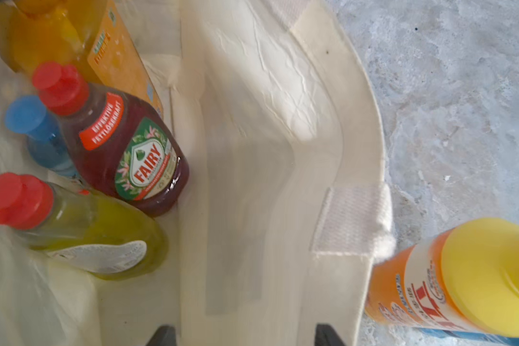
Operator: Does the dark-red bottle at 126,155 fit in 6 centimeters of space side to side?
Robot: Nope.
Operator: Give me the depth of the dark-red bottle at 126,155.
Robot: The dark-red bottle at 126,155 appears at a camera distance of 10.7 inches.
